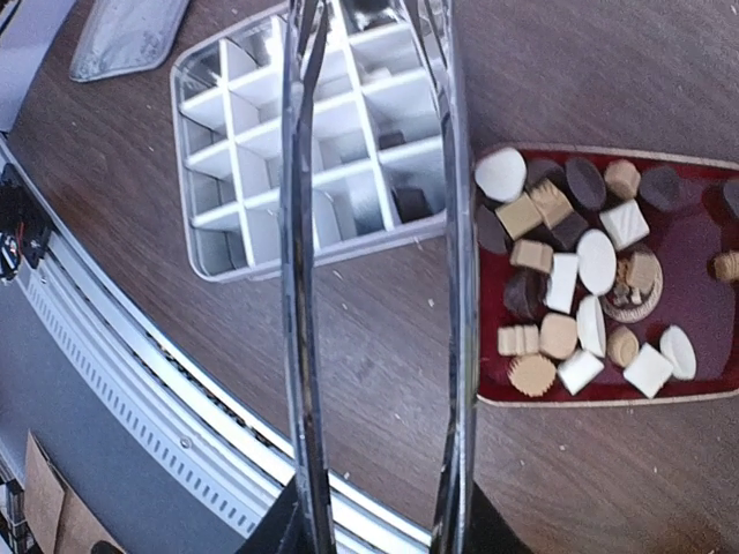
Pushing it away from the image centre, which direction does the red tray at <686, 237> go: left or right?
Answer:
right
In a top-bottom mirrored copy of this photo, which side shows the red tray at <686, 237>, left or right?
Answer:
right
